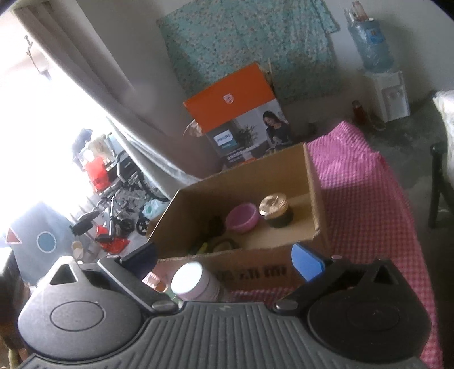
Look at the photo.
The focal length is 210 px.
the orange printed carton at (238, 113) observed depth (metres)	0.964
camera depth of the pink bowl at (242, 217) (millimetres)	419
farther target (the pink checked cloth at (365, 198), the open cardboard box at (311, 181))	pink checked cloth
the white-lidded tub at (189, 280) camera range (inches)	9.3
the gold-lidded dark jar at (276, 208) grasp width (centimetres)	4.9
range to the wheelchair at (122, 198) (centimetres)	156.4
